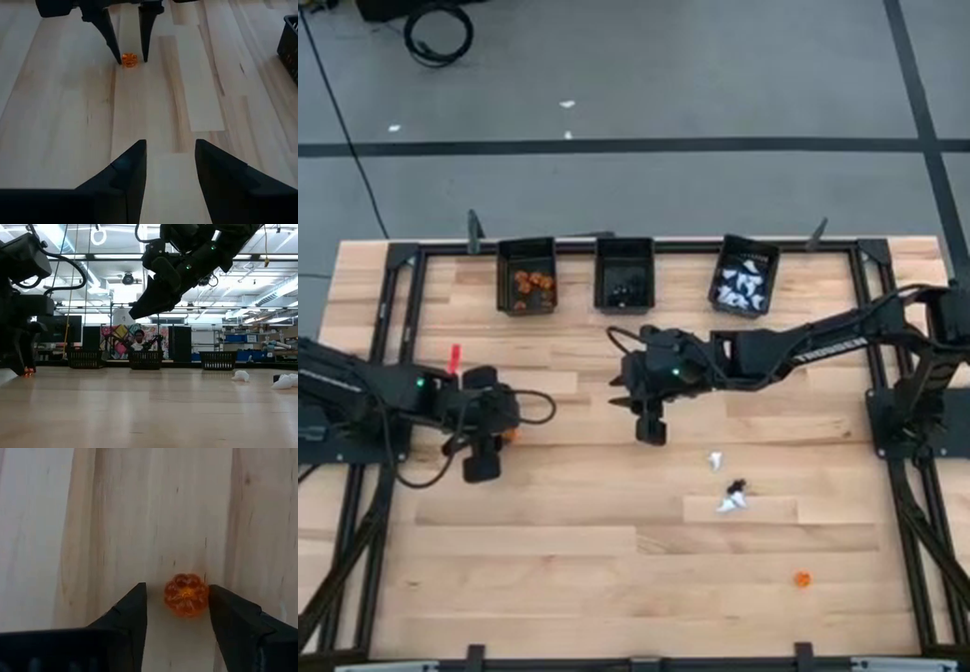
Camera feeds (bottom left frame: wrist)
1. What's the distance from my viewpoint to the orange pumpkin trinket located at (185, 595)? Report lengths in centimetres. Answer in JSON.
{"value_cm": 10.3}
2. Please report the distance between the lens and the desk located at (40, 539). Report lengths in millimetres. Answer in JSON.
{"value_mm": 119}
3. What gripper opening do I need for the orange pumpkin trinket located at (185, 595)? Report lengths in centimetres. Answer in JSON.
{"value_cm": 2.2}
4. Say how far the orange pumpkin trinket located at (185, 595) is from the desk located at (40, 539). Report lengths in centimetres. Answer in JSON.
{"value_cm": 9.0}
